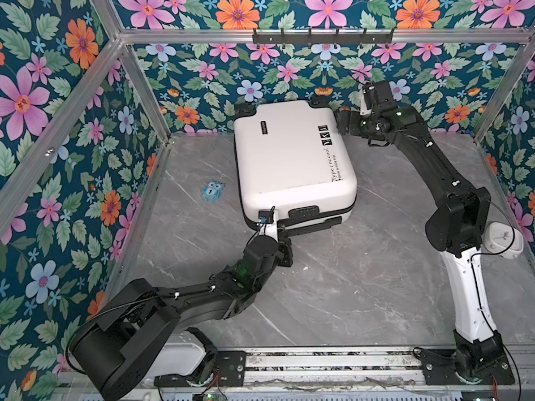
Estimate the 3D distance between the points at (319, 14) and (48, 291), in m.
0.943
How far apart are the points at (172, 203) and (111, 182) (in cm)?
18.0
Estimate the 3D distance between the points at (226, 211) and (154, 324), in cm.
58.7
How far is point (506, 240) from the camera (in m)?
0.925
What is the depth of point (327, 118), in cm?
97.5
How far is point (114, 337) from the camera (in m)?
0.443
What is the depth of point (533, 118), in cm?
97.8
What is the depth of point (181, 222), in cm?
99.7
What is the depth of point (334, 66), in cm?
105.0
